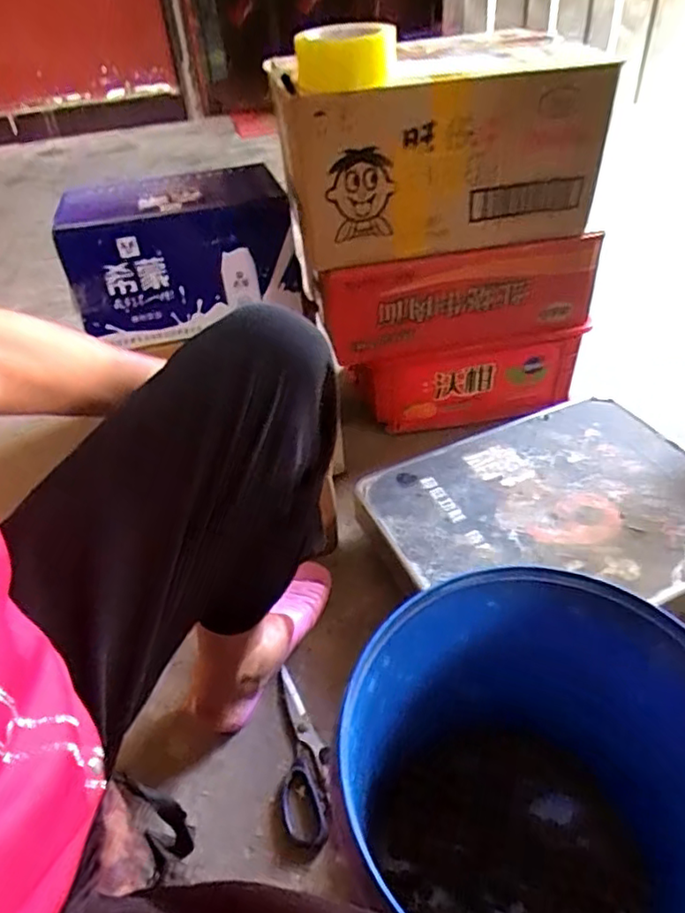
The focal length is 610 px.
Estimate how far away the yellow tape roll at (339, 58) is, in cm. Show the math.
Opposite edges: (295, 58), (397, 58)
True size: about 11.6 cm
Size in pixels = 397 - 295 = 102 px
Distance from the camera = focal length * true size / size in pixels = 610 * 11.6 / 102 = 69.4 cm
